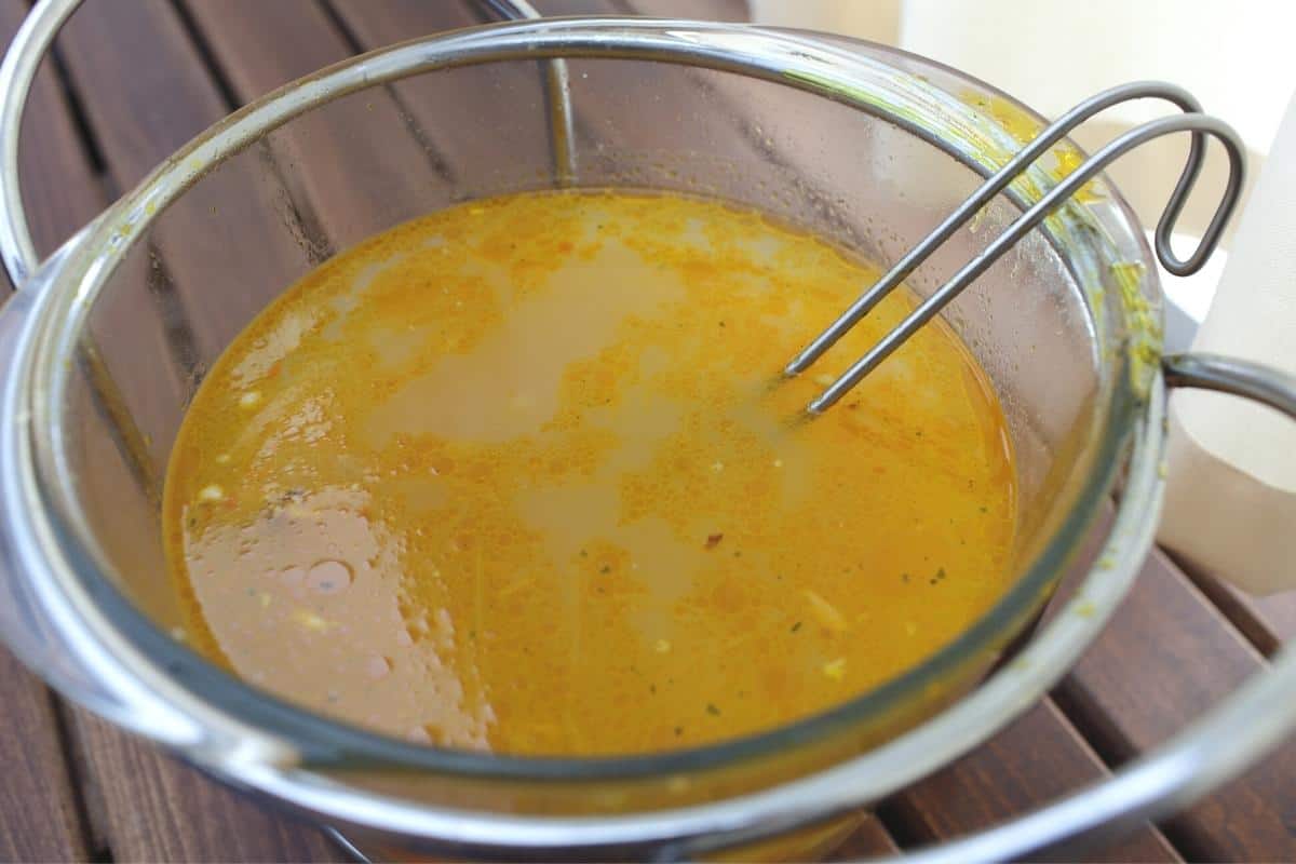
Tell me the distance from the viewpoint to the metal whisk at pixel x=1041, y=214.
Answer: 368 millimeters.
